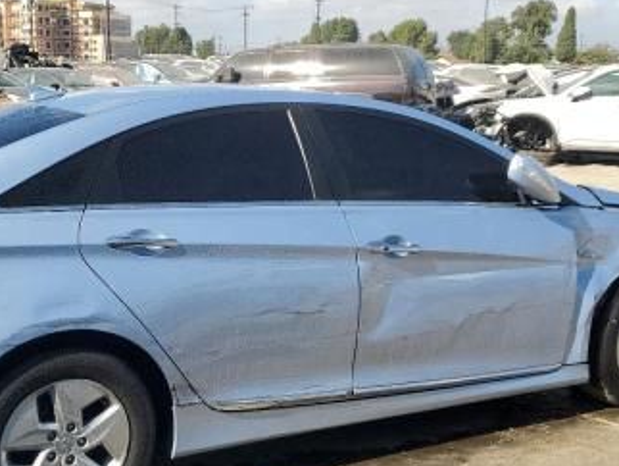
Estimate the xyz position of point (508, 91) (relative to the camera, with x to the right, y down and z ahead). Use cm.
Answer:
(390, -277, 2185)

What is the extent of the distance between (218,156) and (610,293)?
2.11m

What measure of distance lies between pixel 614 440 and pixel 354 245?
1.63 metres

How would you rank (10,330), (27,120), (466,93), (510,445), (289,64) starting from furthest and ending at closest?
1. (466,93)
2. (289,64)
3. (510,445)
4. (27,120)
5. (10,330)

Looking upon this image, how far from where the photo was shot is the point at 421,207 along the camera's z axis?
4478 millimetres

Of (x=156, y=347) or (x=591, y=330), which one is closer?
(x=156, y=347)

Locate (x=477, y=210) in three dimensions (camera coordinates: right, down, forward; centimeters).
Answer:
(71, -9, 465)

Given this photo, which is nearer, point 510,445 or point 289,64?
point 510,445

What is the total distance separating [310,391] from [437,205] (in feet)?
3.26

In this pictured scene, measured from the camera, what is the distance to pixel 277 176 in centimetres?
417

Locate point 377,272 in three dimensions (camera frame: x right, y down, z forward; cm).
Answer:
(26, 16, 423)

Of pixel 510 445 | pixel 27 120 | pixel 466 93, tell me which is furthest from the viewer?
pixel 466 93

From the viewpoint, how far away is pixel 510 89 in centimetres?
2255

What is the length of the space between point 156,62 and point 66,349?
36.8m

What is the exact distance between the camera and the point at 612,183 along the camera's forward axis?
50.6 feet

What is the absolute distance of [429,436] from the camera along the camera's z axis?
16.0 feet

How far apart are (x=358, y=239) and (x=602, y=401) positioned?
5.96 ft

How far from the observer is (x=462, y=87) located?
2582cm

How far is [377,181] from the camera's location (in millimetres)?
4428

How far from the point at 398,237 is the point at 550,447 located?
1.23 meters

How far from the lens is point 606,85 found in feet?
56.9

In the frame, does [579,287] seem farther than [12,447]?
Yes

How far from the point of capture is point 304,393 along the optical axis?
13.4ft
